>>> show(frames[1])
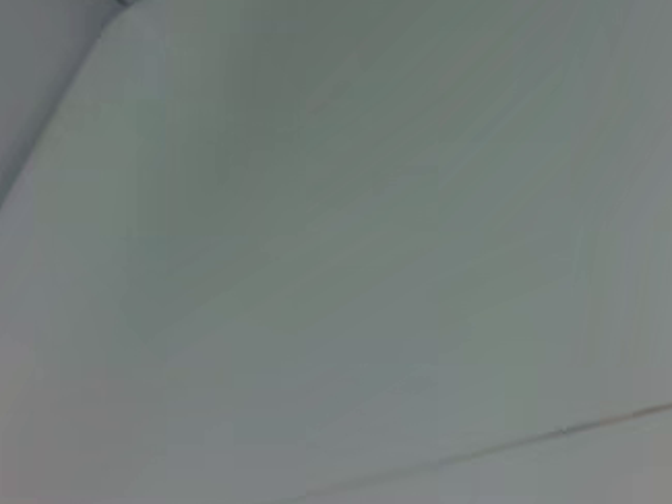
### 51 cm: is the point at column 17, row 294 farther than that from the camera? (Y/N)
Y

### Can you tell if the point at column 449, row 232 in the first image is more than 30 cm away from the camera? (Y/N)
Y

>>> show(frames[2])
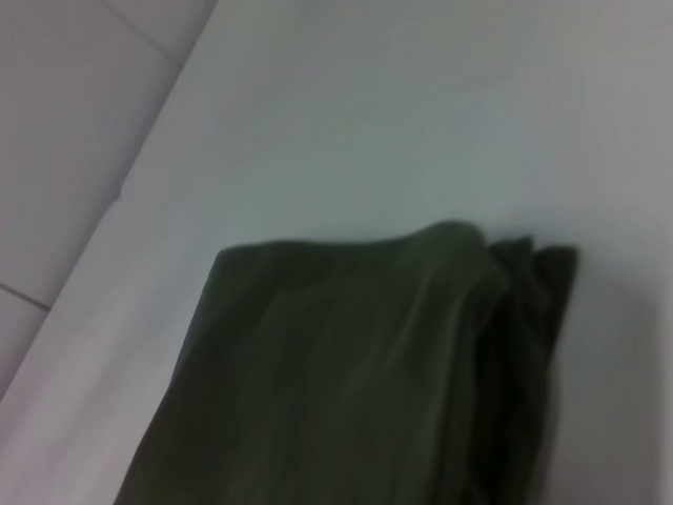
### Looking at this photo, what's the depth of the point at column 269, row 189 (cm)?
52.3

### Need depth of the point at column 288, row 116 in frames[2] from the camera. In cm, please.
57.2

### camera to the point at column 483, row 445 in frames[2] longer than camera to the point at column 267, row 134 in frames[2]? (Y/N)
N

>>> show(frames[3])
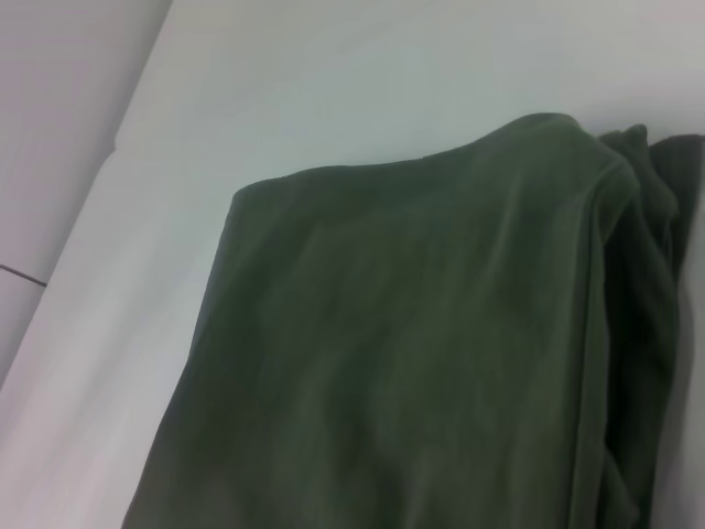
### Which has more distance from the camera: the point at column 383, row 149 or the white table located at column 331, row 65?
white table located at column 331, row 65

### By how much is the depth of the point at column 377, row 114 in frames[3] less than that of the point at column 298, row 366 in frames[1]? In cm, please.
13.5

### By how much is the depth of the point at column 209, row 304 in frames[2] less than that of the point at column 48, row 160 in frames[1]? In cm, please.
49.5

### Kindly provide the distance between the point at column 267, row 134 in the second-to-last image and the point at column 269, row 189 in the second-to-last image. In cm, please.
8.4

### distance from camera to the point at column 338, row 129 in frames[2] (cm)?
49.4

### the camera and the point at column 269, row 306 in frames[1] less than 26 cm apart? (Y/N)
N

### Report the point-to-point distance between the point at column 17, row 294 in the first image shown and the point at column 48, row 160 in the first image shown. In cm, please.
17.9

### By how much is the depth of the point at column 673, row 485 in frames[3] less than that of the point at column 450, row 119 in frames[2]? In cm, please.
20.7

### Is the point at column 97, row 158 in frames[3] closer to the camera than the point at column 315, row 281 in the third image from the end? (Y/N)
N

